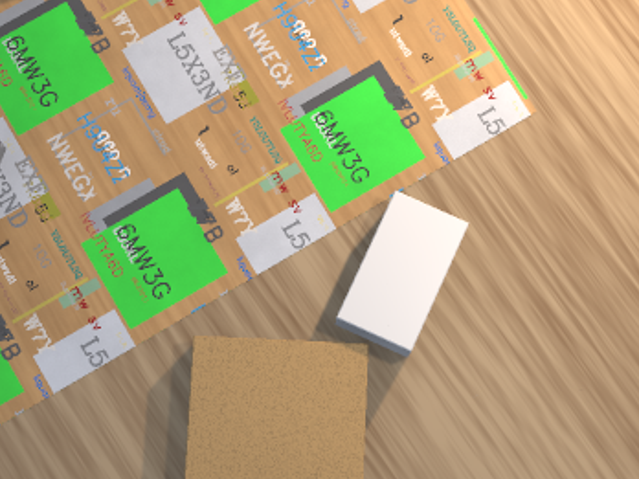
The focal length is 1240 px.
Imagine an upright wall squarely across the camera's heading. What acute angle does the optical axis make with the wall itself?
About 13 deg.

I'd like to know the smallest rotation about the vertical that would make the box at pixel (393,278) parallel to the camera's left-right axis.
About 65 deg.

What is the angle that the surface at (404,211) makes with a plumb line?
About 90 deg.

